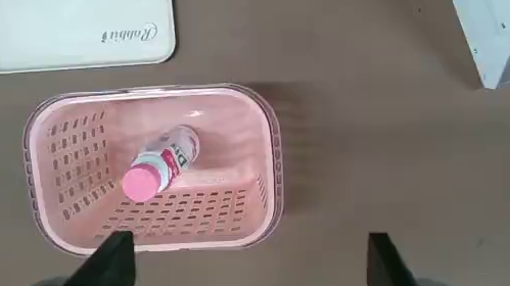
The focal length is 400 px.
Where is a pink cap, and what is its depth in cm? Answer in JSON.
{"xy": [142, 181], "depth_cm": 43.3}
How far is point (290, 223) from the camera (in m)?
0.653
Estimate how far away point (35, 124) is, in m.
0.452
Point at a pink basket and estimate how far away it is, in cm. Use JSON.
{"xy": [83, 140], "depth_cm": 55.4}
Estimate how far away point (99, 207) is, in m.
0.563
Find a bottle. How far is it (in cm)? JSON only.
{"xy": [157, 164], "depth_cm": 45.5}
